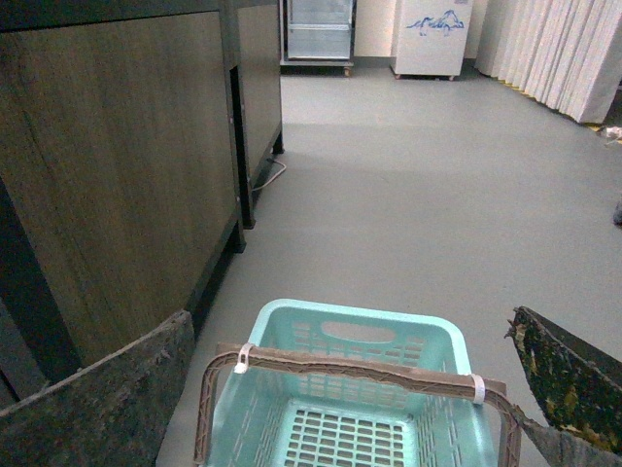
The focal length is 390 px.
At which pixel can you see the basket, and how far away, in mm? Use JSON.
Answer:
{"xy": [355, 322], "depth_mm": 570}

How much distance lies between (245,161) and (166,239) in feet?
1.673

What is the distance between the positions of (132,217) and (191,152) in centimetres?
24.1

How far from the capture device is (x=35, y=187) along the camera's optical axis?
33.2cm

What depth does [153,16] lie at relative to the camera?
21.06 inches

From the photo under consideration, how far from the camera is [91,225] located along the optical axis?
0.414m

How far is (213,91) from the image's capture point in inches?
31.78

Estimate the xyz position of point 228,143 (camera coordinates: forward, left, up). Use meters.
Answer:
(0.954, 0.201, 0.235)

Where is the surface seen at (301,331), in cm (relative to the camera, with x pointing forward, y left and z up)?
(59.4, 1.4, -14.1)

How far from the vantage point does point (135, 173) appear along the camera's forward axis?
507mm

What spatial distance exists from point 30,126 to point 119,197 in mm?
151

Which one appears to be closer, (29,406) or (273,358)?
(29,406)

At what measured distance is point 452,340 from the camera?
523 millimetres

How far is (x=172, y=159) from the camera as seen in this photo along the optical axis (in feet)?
2.042

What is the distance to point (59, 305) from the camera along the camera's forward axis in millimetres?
368

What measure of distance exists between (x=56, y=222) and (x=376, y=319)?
410mm

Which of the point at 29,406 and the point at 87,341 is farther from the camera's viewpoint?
the point at 87,341
